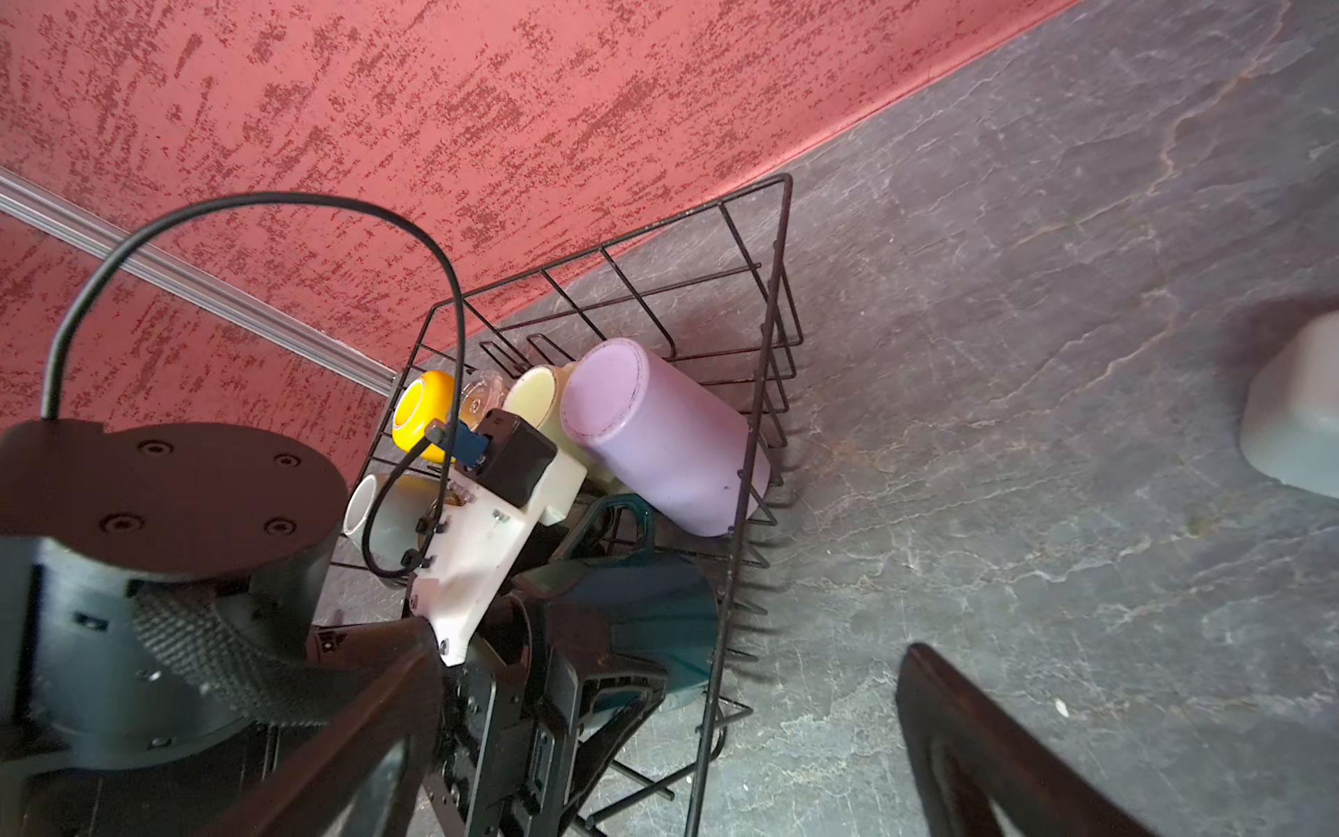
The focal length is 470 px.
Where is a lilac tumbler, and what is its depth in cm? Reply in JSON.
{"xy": [658, 435], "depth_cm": 24.3}
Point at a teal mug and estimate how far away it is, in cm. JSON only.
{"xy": [652, 601], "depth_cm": 23.2}
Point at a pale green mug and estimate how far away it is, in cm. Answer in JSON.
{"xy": [532, 395], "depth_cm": 32.8}
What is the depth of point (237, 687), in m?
0.115
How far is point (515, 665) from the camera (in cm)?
18.2
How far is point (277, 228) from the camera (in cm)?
60.8
